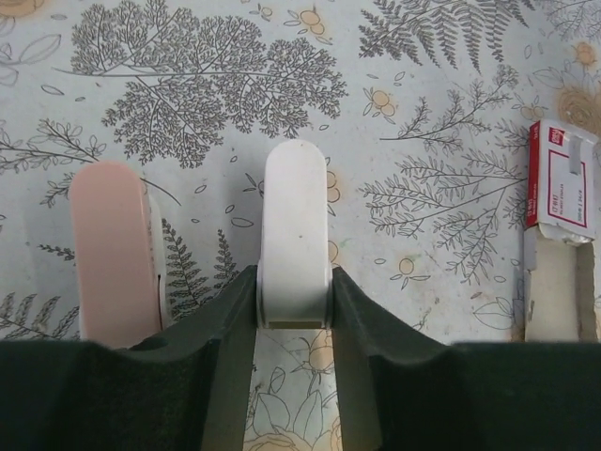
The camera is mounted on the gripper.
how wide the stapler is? About 0.022 meters across.
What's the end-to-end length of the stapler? Approximately 0.066 meters.
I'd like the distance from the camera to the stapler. It's 0.125 meters away.
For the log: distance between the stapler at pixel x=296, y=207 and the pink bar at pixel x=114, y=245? Close to 0.059 meters.
